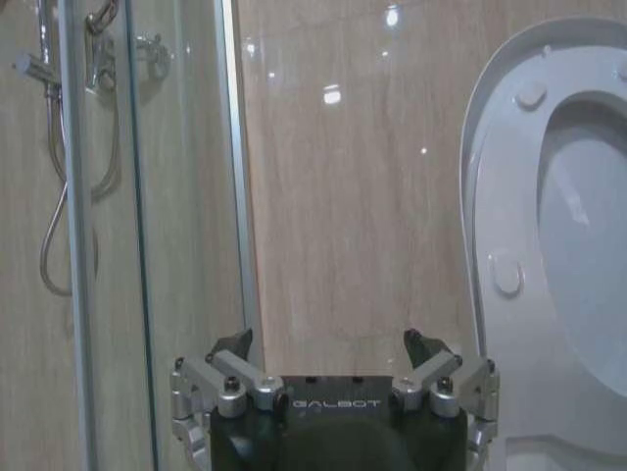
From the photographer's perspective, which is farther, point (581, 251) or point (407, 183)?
point (407, 183)

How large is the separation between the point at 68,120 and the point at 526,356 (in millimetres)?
601

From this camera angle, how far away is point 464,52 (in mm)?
798

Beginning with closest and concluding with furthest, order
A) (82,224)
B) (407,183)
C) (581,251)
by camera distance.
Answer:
(82,224) < (581,251) < (407,183)

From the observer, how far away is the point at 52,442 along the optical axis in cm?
87.8

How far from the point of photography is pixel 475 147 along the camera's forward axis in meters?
0.50

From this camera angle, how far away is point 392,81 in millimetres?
816

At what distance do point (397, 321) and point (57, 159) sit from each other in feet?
3.19

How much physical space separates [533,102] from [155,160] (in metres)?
0.58

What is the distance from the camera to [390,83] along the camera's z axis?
0.82 metres

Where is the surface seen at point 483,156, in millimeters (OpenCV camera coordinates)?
(255, -93, 483)

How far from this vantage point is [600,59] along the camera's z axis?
0.51 metres

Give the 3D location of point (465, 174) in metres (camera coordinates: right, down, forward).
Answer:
(0.228, -0.073, 0.483)

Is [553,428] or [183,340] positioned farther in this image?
[183,340]

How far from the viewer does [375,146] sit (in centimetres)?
81.2

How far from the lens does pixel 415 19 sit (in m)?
0.82

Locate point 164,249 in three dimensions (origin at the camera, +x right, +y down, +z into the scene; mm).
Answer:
(-231, 12, 492)

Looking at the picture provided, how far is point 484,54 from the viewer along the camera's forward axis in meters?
0.79

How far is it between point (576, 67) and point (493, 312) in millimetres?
351

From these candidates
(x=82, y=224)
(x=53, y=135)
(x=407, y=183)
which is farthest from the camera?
(x=53, y=135)

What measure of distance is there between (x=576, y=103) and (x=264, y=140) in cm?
64.7

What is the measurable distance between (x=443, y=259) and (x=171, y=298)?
0.60 meters

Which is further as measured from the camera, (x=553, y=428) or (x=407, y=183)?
(x=407, y=183)
